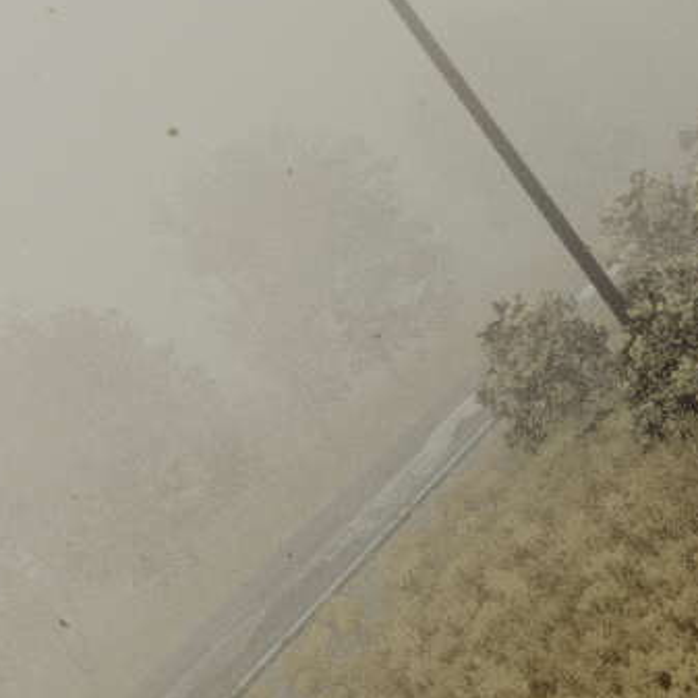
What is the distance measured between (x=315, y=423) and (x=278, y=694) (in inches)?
789

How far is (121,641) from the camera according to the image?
23953 millimetres

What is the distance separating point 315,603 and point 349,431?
19.6 meters

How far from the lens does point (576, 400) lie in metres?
13.7

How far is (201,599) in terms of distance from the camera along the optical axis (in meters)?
23.9

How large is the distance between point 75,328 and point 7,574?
919cm

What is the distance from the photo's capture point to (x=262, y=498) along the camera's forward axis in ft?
106

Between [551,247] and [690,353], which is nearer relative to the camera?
[690,353]

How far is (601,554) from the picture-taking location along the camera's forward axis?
8.57 metres

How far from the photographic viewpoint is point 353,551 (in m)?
16.4

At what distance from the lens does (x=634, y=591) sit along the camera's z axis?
28.2ft

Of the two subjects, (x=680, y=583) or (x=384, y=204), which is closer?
(x=680, y=583)

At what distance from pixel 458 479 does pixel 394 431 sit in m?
12.9

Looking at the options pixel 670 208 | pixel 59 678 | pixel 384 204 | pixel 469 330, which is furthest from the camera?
pixel 469 330

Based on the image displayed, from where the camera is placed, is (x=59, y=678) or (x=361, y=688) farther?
(x=59, y=678)

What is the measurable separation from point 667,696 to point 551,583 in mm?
3710

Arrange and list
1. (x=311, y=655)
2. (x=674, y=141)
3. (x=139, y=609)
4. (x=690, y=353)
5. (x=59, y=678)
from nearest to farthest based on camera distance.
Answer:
(x=690, y=353) < (x=311, y=655) < (x=59, y=678) < (x=139, y=609) < (x=674, y=141)

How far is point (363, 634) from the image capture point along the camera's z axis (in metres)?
12.4

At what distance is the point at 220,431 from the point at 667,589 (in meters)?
24.9
